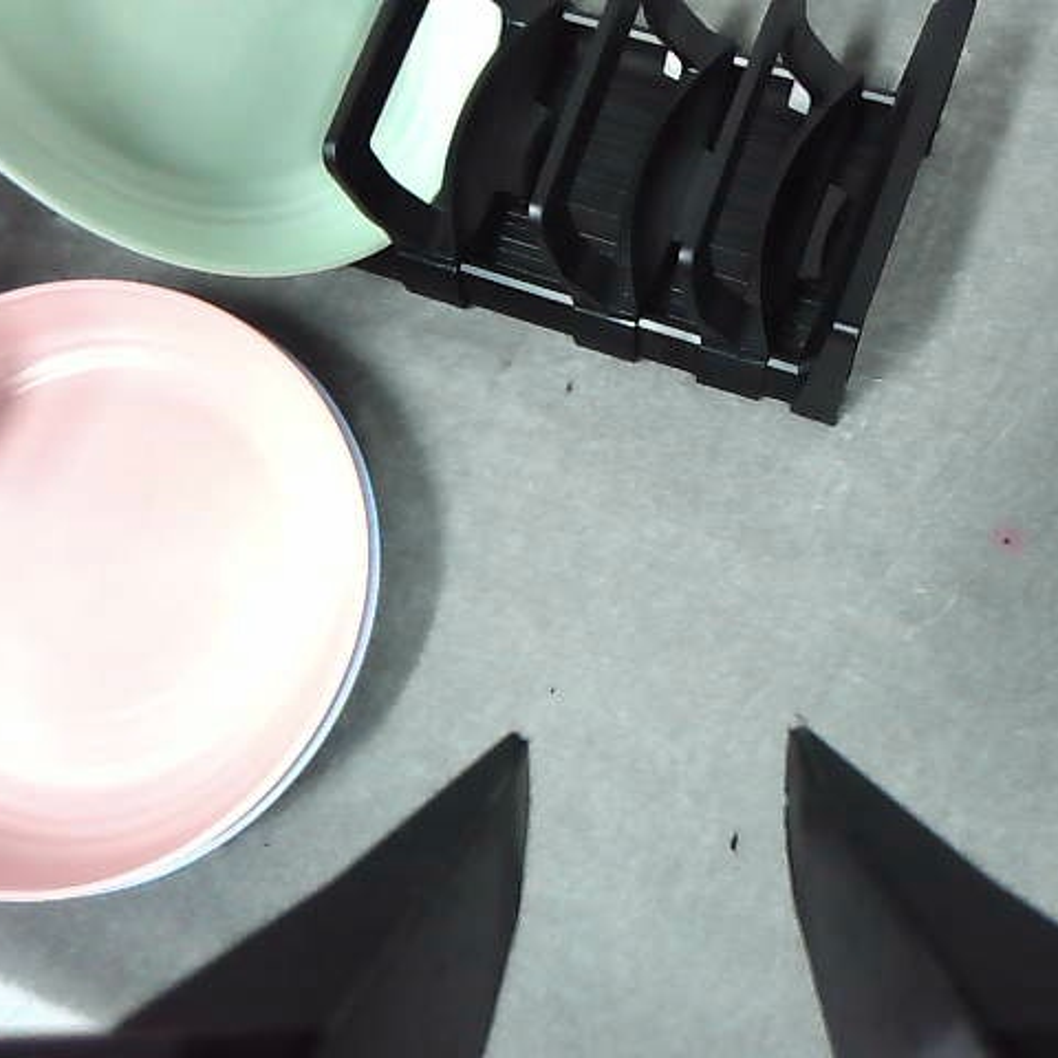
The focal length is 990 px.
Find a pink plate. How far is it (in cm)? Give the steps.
Location: (128, 596)
Opposite edges: (155, 287), (155, 878)
Span in pixels = 878 − 287 = 591 px
Physical span ≈ 18.9 cm
Depth = focal length × physical span ÷ span in pixels = 990 × 18.9 ÷ 591 = 31.7 cm
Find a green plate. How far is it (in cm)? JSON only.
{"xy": [175, 133], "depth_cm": 31.9}
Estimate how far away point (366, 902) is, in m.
0.082
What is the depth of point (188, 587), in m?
0.347
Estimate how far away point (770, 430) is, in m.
0.349
